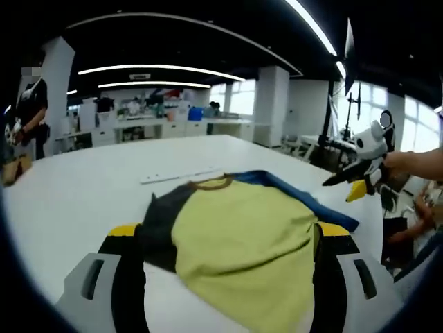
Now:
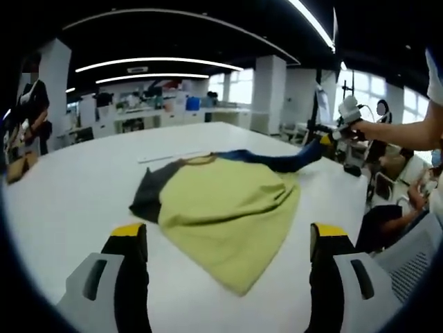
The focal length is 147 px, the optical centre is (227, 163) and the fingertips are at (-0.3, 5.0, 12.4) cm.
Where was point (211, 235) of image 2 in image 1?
[244, 284]
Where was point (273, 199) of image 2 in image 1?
[305, 232]
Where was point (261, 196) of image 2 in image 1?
[293, 231]
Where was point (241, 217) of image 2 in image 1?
[275, 259]
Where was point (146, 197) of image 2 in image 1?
[156, 236]
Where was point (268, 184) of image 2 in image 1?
[298, 216]
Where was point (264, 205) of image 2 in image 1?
[298, 242]
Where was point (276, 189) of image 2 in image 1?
[307, 221]
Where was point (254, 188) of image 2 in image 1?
[283, 220]
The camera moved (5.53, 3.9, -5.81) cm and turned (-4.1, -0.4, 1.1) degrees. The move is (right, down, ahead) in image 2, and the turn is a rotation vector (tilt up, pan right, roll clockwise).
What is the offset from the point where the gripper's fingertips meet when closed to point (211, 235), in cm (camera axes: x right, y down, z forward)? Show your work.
Match in image 1: (244, 284)
Lens distortion: too large to triangulate
Depth ≈ 22.0 cm
Right of the camera ≈ -2.7 cm
Down from the camera ≈ 11.7 cm
Offset = (right, down, depth) − fingertips = (-2.7, 11.7, 22.0) − (-0.3, 5.0, 12.4) = (-2.4, 6.7, 9.6) cm
Would closing now pinch that exact spot? no
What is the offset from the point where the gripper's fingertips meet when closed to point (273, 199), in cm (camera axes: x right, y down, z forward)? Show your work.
Match in image 1: (305, 232)
Lens distortion: too large to triangulate
Depth ≈ 30.3 cm
Right of the camera ≈ 10.0 cm
Down from the camera ≈ 7.8 cm
Offset = (right, down, depth) − fingertips = (10.0, 7.8, 30.3) − (-0.3, 5.0, 12.4) = (10.3, 2.8, 17.9) cm
Would closing now pinch that exact spot? no
